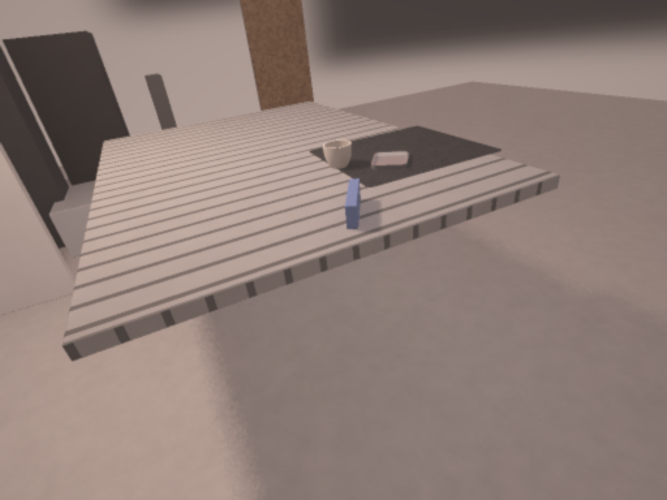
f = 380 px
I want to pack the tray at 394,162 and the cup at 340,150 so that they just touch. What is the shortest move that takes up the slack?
approx. 0.049m
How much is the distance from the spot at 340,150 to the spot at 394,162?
approx. 0.123m
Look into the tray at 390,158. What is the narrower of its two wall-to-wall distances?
approx. 0.073m
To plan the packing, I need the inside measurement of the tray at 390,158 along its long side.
approx. 0.086m
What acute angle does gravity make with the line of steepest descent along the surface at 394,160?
approx. 89°
